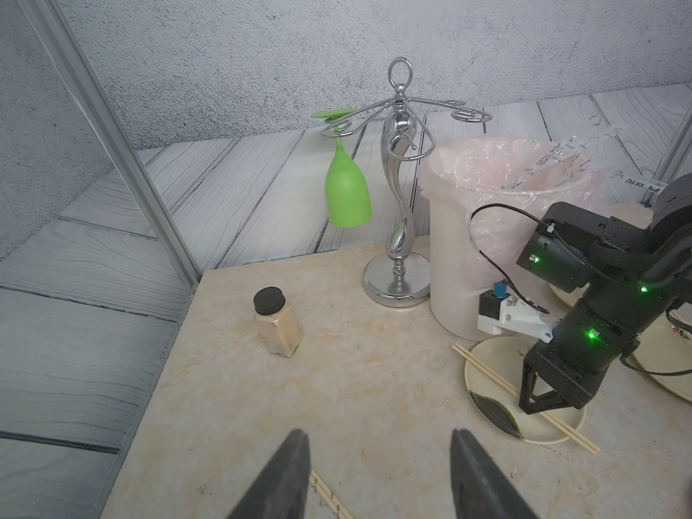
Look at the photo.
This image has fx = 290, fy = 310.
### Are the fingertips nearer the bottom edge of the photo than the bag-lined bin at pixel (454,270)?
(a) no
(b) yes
b

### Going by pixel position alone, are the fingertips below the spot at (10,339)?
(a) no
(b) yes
b

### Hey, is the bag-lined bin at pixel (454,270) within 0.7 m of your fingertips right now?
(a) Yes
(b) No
a

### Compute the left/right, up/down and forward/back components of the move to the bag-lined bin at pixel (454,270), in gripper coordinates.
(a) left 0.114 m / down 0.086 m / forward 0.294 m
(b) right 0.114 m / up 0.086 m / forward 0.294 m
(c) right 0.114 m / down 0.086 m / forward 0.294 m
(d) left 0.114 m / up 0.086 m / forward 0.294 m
c

